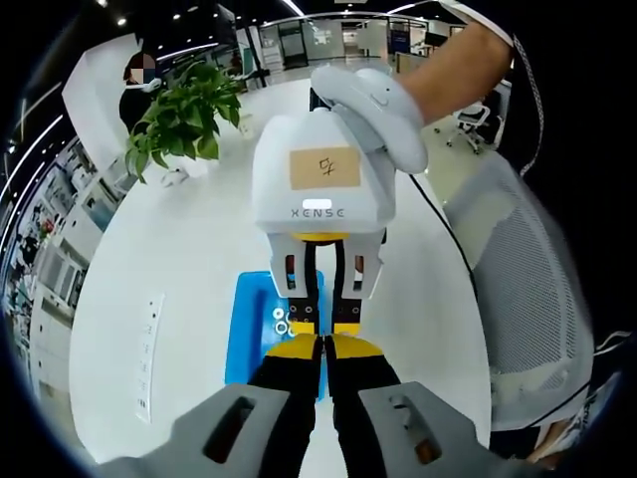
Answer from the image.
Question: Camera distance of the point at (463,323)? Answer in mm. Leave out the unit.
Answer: 244

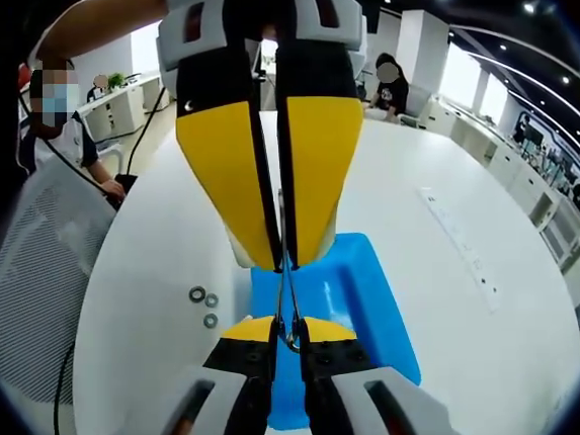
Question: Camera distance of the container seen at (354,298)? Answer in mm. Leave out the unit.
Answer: 213

